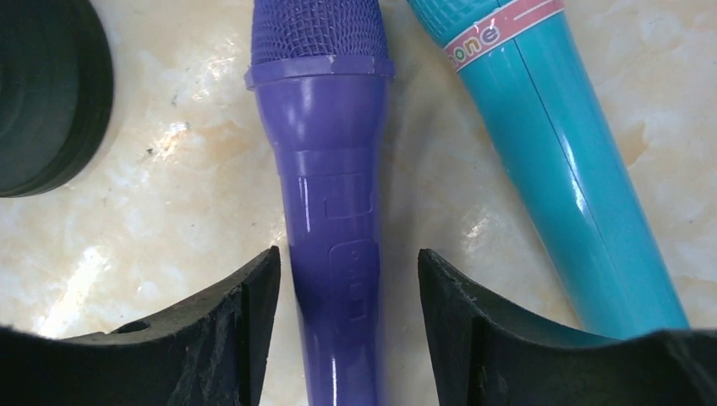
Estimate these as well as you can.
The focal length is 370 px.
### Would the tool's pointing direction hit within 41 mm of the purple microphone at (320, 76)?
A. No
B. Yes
A.

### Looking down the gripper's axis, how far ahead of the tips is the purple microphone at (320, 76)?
0.012 m.

